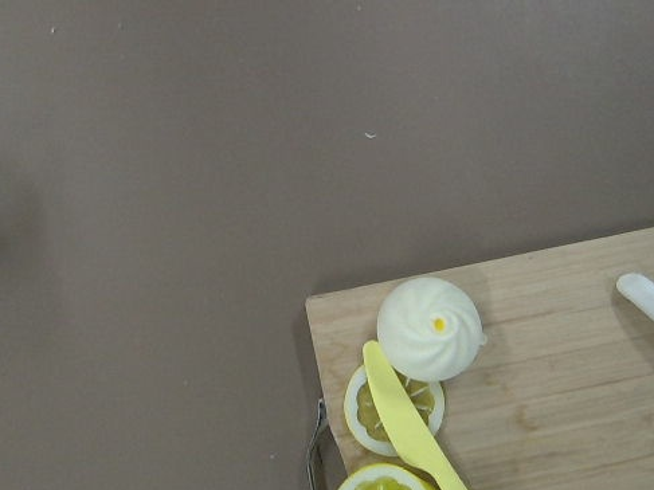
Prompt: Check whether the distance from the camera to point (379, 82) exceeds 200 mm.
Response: Yes.

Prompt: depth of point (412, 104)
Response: ~377 mm.

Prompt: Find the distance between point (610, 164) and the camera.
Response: ~377 mm.

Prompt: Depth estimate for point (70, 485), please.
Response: ~344 mm.

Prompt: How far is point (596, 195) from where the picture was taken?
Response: ~374 mm.

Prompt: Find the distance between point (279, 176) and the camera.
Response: ~369 mm.

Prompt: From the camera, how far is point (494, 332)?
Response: ~339 mm.

